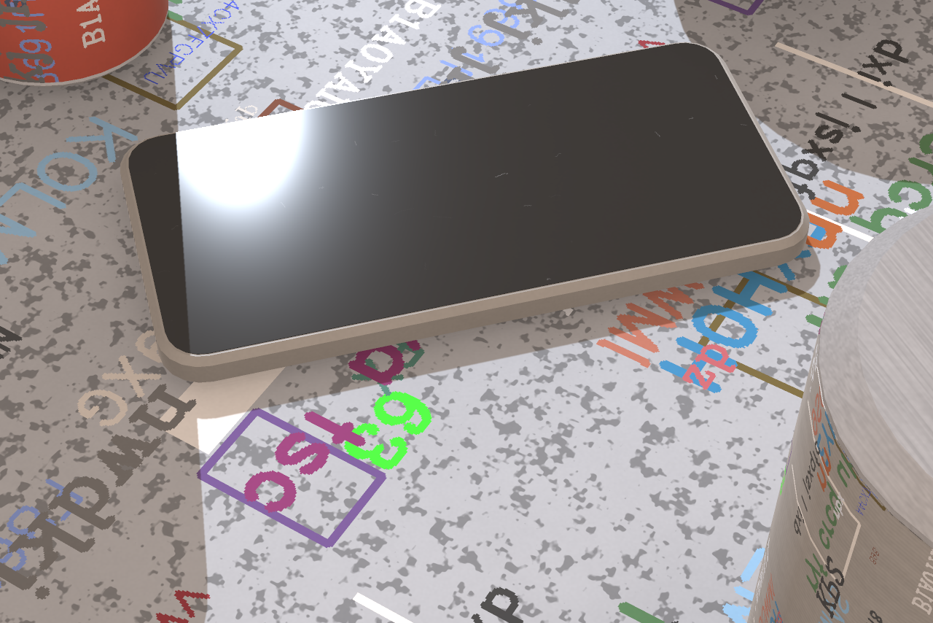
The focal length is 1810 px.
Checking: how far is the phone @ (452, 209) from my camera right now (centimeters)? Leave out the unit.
38.9

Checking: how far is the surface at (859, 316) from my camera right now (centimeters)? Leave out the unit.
22.0

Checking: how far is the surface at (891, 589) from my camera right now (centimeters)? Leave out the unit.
21.5

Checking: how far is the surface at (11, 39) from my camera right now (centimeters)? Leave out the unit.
40.9

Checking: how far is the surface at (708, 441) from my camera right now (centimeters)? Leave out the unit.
35.9

